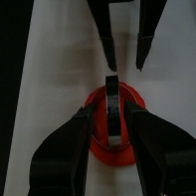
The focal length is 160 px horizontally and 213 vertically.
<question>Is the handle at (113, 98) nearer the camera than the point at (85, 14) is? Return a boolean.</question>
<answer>True</answer>
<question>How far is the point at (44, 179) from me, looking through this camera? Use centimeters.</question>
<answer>7.1 cm.</answer>
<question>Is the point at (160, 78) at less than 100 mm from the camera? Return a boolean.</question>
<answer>False</answer>
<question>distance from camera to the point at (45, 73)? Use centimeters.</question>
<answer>23.7 cm.</answer>
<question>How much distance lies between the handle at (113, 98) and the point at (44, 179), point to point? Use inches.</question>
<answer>2.6 in.</answer>
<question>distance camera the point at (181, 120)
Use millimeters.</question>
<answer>198 mm.</answer>
